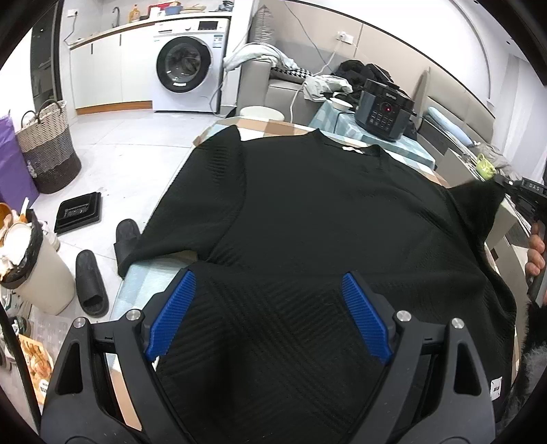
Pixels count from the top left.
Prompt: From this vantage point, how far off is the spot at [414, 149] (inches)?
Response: ~40.2 inches.

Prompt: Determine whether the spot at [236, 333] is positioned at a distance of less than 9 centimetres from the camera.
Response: No.

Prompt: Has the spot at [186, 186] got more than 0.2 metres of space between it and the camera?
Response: Yes.

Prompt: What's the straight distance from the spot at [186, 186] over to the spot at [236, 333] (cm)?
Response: ~20.8 centimetres.

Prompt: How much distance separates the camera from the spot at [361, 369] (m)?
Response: ~0.172 metres.

